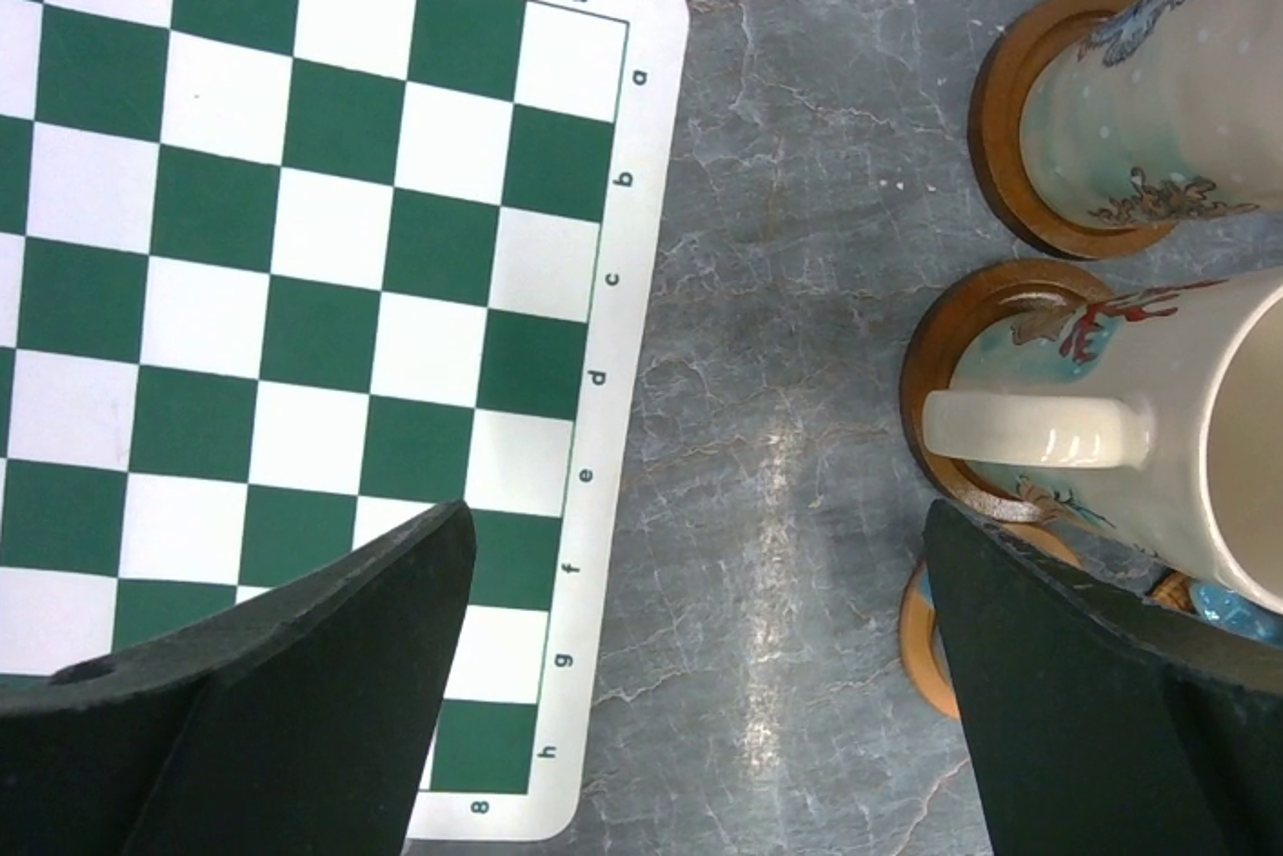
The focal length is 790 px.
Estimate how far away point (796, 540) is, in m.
0.321
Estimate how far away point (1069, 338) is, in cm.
24.8
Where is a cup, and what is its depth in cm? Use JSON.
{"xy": [1249, 97], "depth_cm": 20.5}
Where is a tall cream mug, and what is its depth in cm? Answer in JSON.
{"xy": [1276, 457], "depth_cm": 25.0}
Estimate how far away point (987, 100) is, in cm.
30.8
